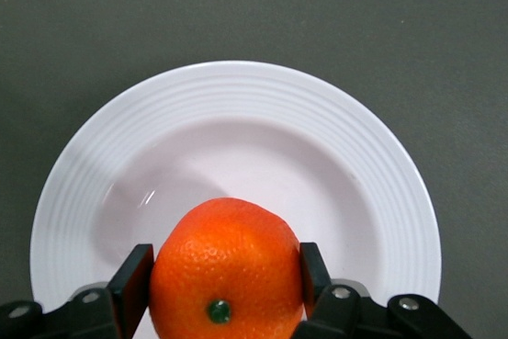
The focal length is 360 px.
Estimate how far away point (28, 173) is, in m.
0.22
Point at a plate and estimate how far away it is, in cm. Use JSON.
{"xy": [262, 133], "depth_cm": 20.1}
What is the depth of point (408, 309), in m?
0.10
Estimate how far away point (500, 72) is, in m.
0.21
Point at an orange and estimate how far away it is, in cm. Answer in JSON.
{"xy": [225, 287], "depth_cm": 13.0}
